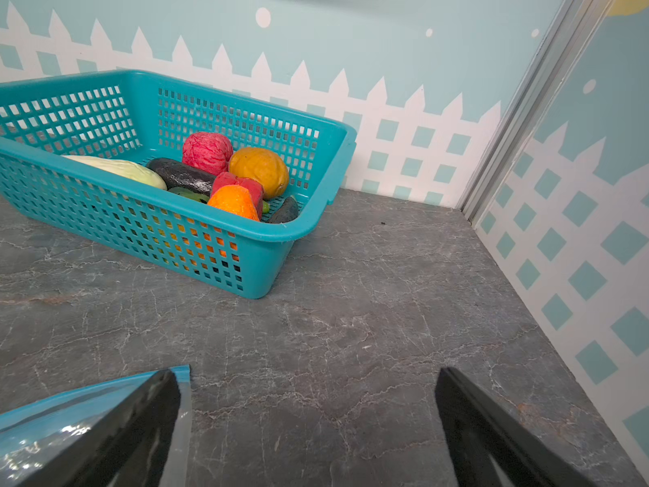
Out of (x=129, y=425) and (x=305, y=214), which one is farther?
(x=305, y=214)

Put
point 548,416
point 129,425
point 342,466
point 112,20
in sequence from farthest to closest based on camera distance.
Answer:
point 112,20
point 548,416
point 342,466
point 129,425

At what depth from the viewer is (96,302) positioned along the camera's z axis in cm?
21.8

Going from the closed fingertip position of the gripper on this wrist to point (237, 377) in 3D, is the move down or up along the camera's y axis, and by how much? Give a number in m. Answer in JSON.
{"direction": "down", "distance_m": 0.045}

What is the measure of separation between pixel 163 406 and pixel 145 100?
0.444 m

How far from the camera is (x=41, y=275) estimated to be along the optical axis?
225 mm

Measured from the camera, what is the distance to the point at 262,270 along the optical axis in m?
0.217

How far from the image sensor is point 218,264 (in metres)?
0.222

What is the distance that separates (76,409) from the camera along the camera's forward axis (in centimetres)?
16.4

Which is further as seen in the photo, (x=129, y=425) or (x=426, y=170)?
(x=426, y=170)

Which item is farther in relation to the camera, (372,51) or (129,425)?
(372,51)

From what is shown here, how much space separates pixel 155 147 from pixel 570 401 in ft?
1.874

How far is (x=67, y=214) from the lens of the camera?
23.5 centimetres

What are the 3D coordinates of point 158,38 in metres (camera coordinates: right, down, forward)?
(-0.245, -0.282, 0.374)

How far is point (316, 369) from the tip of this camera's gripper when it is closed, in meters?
0.132

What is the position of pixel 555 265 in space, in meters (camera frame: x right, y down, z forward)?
(0.283, 0.024, 0.357)

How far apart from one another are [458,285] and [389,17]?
0.341m

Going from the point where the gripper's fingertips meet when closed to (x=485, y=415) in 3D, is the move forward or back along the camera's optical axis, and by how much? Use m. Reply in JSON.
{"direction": "back", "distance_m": 0.021}

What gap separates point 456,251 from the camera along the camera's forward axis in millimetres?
386

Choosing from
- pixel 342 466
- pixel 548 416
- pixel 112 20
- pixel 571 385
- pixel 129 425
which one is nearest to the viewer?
pixel 129 425

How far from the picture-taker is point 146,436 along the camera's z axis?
0.078m

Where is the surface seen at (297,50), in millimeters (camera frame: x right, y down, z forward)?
(-41, -264, 386)

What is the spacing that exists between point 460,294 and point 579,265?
0.446 feet

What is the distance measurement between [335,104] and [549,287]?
37.4cm

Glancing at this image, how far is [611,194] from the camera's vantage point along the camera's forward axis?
30.6 cm

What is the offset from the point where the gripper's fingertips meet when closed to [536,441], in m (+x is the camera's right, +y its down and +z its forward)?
(0.056, -0.004, -0.028)

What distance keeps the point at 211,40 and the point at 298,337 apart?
0.406m
